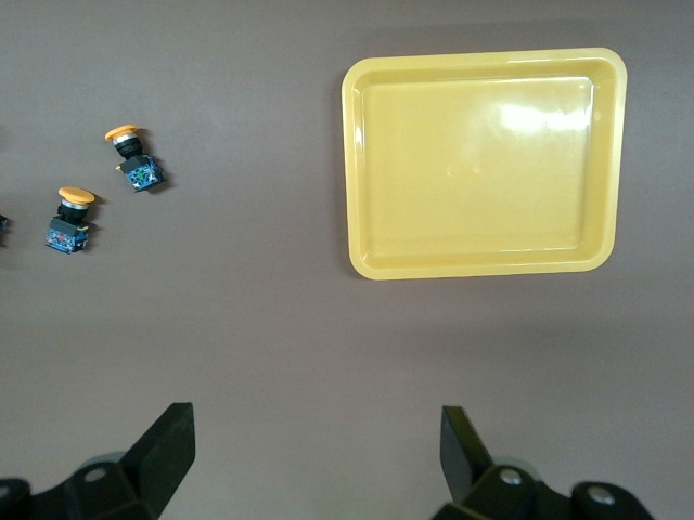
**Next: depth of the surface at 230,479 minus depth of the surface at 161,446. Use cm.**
50.7 centimetres

